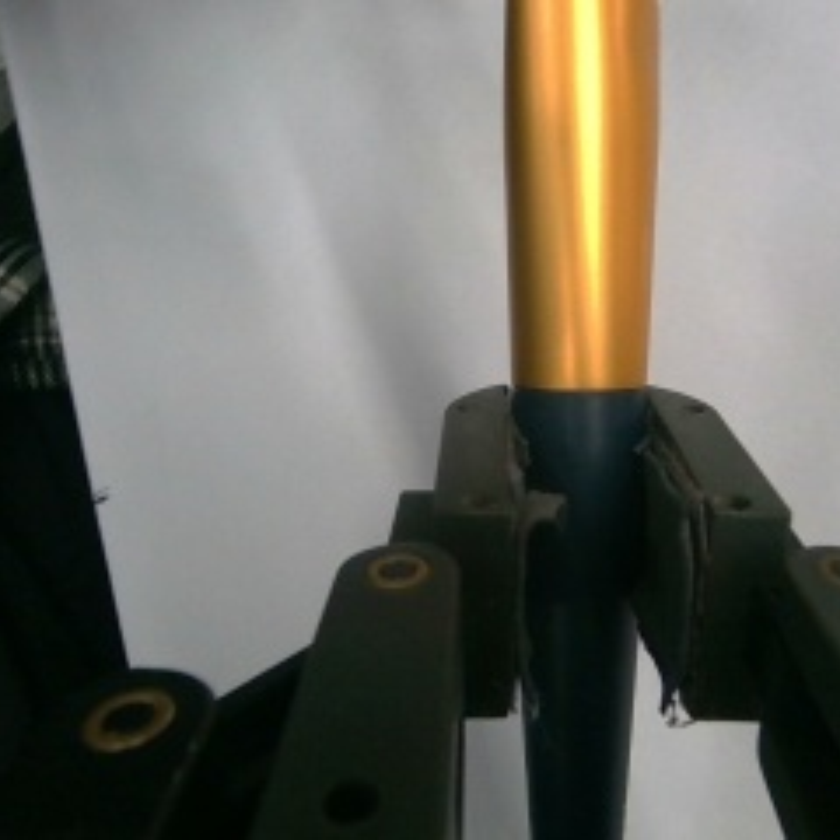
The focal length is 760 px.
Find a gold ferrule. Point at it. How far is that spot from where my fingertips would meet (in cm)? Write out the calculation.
Where the fingertips would meet: pixel (562, 463), depth ≈ 11.2 cm
Gold ferrule: pixel (582, 43), depth ≈ 7.9 cm
Ahead = object depth − fingertip depth = 7.9 − 11.2 = -3.3 cm
Right of the fingertips ≈ 0.0 cm
Down from the fingertips ≈ -4.6 cm
Straight-line distance = √(ahead² + right² + down²) = √((-3.3)² + 0.0² + (-4.6)²) = 5.7 cm
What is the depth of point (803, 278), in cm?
18.6
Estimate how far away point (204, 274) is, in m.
0.20
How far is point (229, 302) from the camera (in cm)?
19.3
